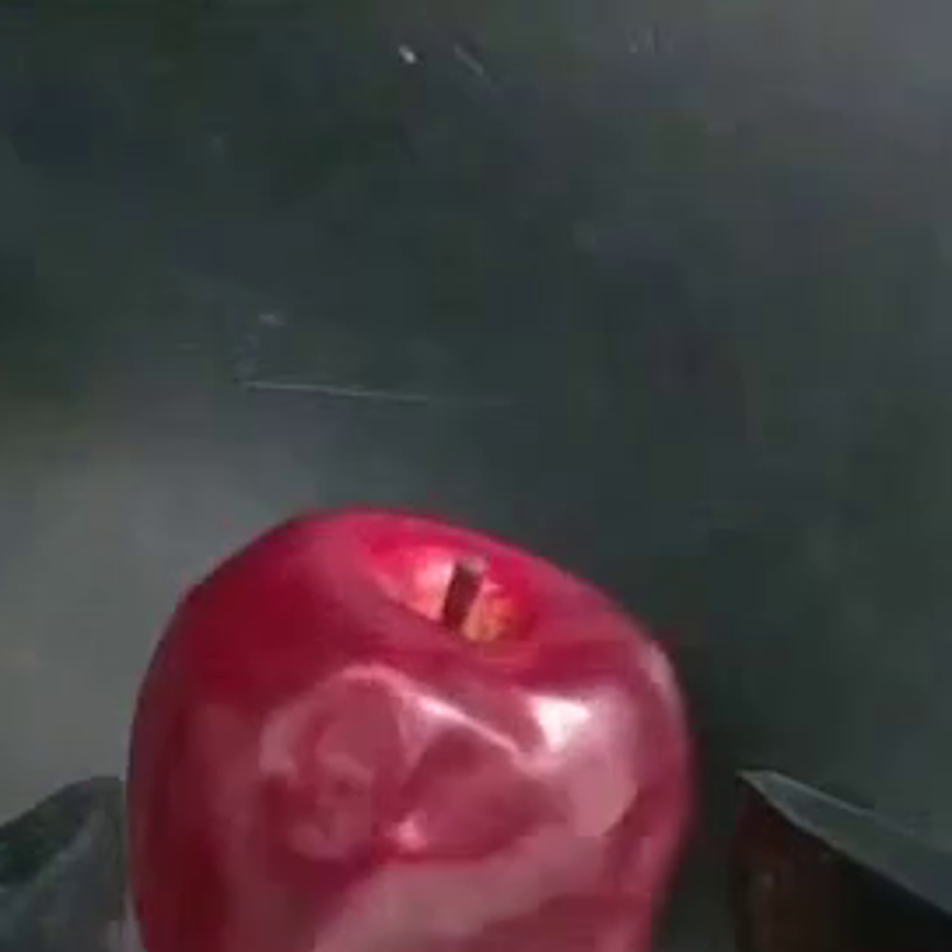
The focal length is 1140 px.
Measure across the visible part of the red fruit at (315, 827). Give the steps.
True size ≈ 6.8 cm
Edges: (132, 769), (646, 932)
Apparent size = √((646 - 132)² + (932 - 769)²) = 539 px
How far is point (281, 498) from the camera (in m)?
0.212
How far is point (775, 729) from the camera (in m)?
0.192
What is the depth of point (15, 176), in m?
0.227
